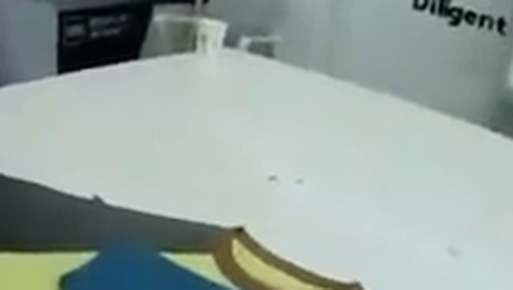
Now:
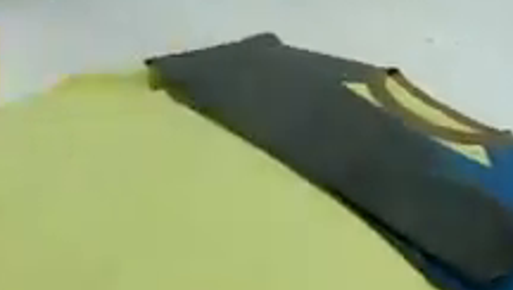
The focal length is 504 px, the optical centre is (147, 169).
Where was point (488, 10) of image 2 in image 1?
[330, 120]
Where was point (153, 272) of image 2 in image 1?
out of view
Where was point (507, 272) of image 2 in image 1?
out of view
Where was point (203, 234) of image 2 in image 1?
out of view
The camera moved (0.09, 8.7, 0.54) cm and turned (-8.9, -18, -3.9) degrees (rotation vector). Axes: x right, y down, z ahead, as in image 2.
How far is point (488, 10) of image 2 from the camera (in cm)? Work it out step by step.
In image 1: (330, 120)
Lens distortion: too large to triangulate
Estimated depth ≈ 64.0 cm
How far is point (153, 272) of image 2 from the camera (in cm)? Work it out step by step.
In image 1: out of view, so can't triangulate
Estimated depth ≈ 23.7 cm
